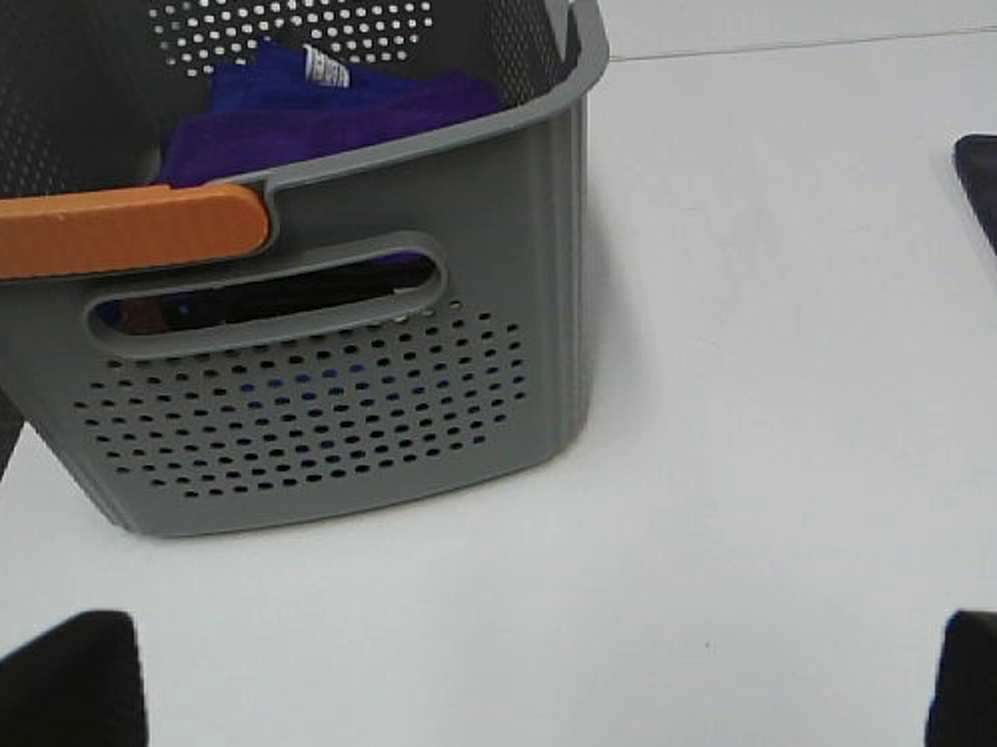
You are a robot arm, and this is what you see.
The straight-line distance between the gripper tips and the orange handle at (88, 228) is 9 in.
